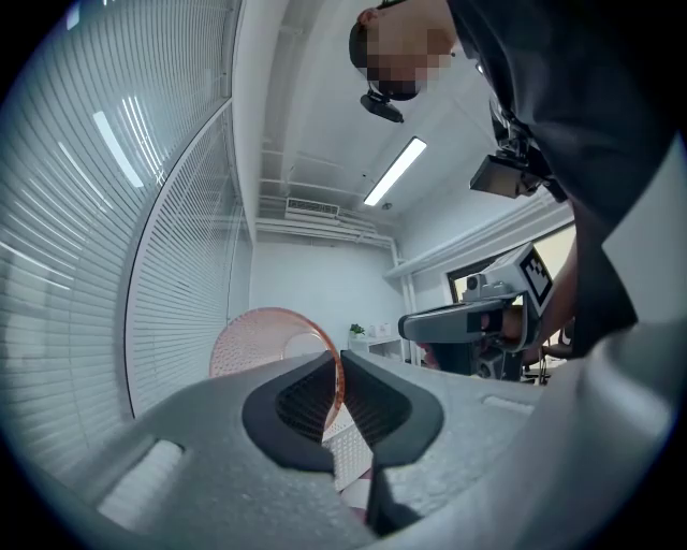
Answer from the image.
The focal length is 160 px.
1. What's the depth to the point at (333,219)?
The point at (333,219) sits about 2932 millimeters away.
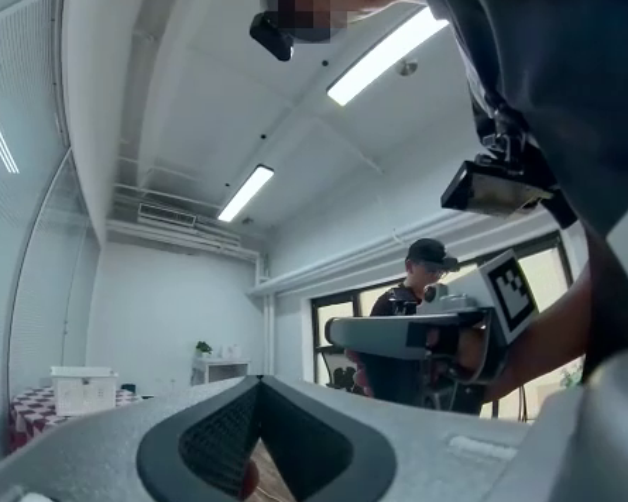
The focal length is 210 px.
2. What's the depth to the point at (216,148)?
The point at (216,148) sits about 2561 millimeters away.
